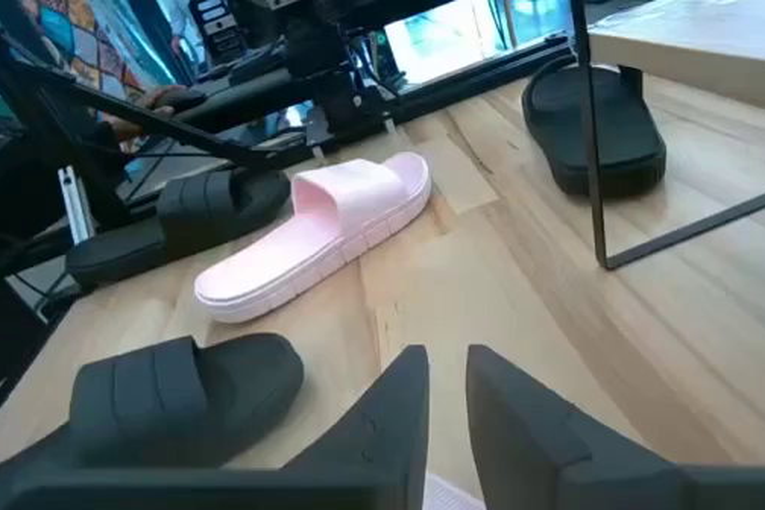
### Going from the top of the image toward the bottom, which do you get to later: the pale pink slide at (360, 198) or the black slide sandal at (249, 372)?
The black slide sandal

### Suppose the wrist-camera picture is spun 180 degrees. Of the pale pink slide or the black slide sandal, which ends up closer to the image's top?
The black slide sandal

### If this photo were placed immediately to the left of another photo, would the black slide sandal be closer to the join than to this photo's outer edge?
No

